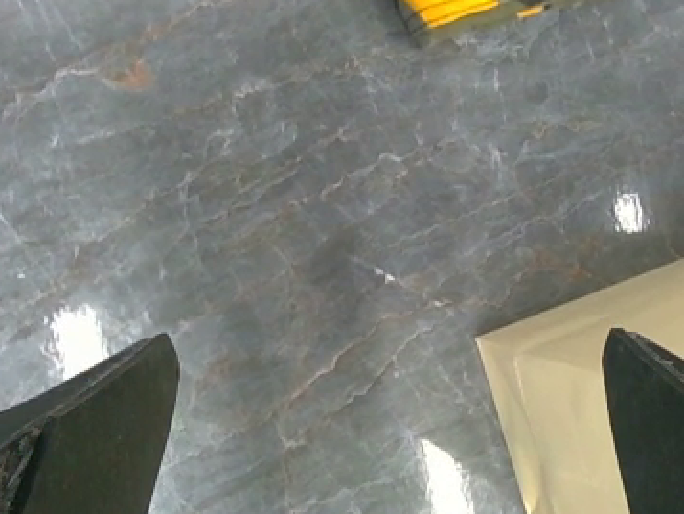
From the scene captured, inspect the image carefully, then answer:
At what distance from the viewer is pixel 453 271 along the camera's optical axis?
407 mm

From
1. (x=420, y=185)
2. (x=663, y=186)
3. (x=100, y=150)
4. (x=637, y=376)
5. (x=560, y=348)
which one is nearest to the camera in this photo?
(x=637, y=376)

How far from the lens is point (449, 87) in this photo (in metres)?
0.405

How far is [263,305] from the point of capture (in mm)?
385

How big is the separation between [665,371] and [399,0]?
30.2cm

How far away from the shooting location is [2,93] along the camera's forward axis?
0.357 metres

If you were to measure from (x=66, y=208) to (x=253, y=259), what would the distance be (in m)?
0.091

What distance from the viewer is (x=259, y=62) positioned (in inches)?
15.06

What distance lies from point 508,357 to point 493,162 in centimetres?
11.0

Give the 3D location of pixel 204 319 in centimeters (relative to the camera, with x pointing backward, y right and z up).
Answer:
(-37.9, -6.8, -3.1)

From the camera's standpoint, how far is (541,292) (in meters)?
0.418

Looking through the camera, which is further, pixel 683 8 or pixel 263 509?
pixel 683 8

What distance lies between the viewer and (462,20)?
1.214ft

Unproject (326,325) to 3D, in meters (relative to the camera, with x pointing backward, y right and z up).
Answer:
(-0.392, -0.007, -0.035)

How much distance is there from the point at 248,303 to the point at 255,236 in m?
0.034

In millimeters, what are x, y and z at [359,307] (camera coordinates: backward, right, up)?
(-396, 10, -27)

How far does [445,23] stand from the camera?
368 mm

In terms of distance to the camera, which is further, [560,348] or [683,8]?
[683,8]

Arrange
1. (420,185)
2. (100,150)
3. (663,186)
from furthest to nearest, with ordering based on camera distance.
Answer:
(663,186)
(420,185)
(100,150)

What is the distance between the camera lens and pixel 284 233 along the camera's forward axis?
38.7 centimetres

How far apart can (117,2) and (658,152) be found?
308 millimetres

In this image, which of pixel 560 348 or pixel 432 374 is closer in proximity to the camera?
pixel 560 348

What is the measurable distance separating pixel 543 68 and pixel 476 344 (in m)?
0.160
